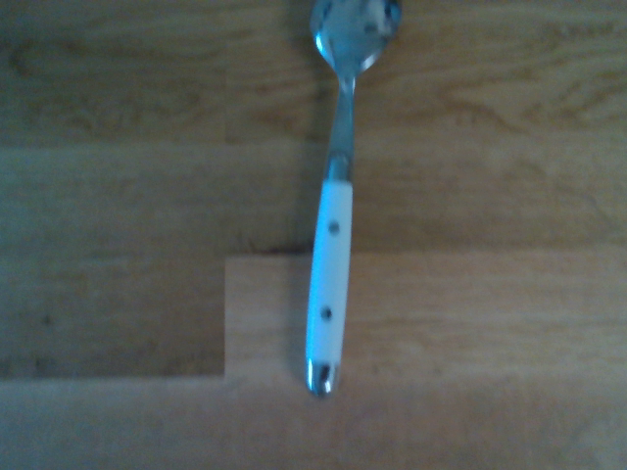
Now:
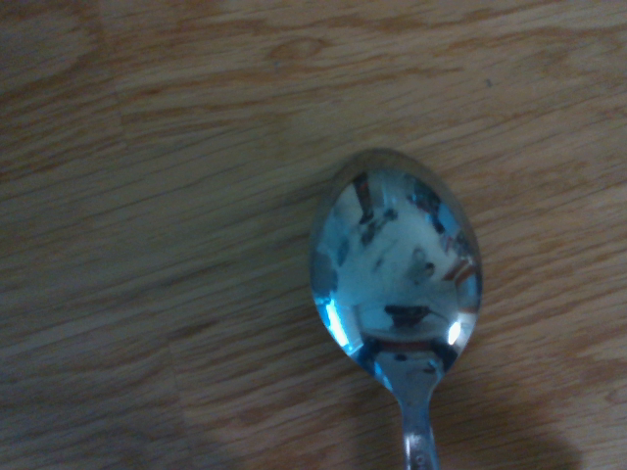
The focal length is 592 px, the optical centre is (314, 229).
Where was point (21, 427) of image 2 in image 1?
[138, 66]
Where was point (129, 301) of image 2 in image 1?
[210, 14]
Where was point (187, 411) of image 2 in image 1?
[228, 78]
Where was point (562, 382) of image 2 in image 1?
[433, 105]
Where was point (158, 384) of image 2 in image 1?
[216, 60]
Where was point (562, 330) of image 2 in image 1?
[441, 79]
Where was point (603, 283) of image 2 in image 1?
[470, 59]
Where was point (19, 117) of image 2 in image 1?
out of view
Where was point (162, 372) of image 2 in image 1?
[219, 55]
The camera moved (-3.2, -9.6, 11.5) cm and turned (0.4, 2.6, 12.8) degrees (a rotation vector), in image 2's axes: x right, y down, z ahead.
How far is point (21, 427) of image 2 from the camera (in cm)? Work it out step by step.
Match in image 1: (138, 66)
Lens distortion: small
Without the rotation = (138, 66) rotated by (-0.4, -2.6, -12.8) degrees = (77, 114)
Shift in y = 114 - 427 = -313 px
Pixels from centre = 114 - 229 = -115 px
Depth = (focal length · move down - pixels from centre · move ahead) / shift = (592 · (-9.6) - (-115) · 11.5) / (-313) = (-5683.2 - (-1322.5)) / (-313) = -4360.7 / (-313) = 13.9 cm
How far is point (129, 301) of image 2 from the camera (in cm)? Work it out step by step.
Match in image 1: (210, 14)
Lens distortion: small
Without the rotation = (210, 14) rotated by (-0.4, -2.6, -12.8) degrees = (137, 48)
Shift in y = 48 - 301 = -253 px
Pixels from centre = 48 - 229 = -181 px
Depth = (focal length · move down - pixels from centre · move ahead) / shift = (592 · (-9.6) - (-181) · 11.5) / (-253) = (-5683.2 - (-2081.5)) / (-253) = -3601.7 / (-253) = 14.2 cm
